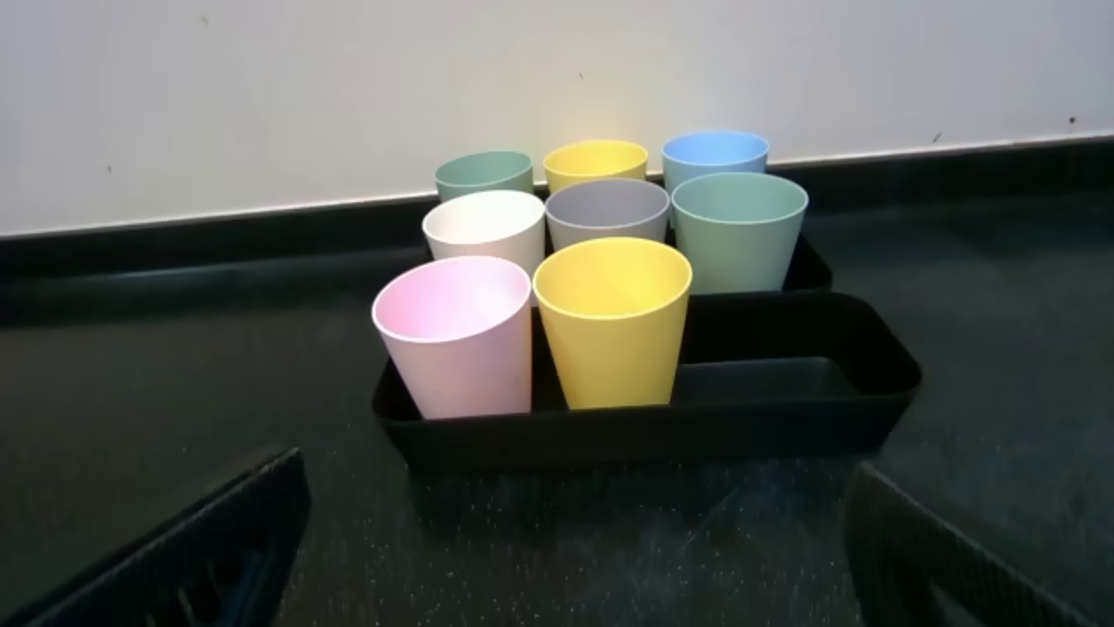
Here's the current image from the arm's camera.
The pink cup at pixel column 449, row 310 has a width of 6.8 cm.
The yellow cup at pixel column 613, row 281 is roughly 6.5 cm across.
